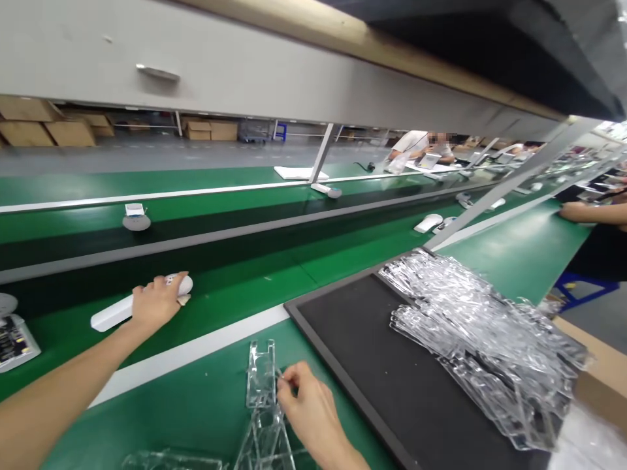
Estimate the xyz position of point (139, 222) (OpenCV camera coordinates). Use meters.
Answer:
(-0.506, -0.048, 0.523)

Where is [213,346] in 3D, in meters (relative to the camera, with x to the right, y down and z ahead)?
(-0.180, 0.265, 0.346)

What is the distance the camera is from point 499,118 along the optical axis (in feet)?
0.909

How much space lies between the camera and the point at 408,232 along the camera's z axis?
91.0 centimetres

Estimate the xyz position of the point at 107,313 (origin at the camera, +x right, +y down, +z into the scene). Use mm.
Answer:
(-368, 188, 317)

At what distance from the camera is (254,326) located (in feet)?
1.276

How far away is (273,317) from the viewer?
0.418 meters

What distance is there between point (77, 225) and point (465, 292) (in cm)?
113.6

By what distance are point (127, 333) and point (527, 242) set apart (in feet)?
4.933

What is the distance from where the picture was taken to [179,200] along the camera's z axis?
2.225 feet

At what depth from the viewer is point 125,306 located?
0.327 meters

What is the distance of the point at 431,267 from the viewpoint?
630 mm

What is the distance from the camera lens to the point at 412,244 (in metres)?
0.834

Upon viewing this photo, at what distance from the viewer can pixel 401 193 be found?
237.7 cm
